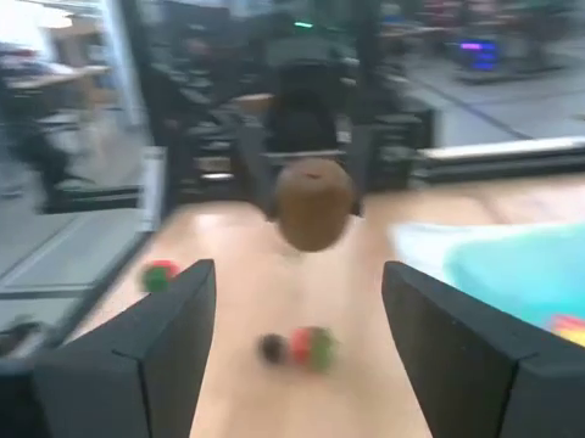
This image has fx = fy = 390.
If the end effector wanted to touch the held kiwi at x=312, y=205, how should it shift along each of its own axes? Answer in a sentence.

The gripper should go 1.7 cm to the right, 2.5 cm down and 13.6 cm forward.

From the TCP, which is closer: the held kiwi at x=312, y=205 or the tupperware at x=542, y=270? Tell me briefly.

Go with the held kiwi.

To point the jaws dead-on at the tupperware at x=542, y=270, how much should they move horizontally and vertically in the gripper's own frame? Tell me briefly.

Shift 23.0 cm to the right and 10.9 cm down.

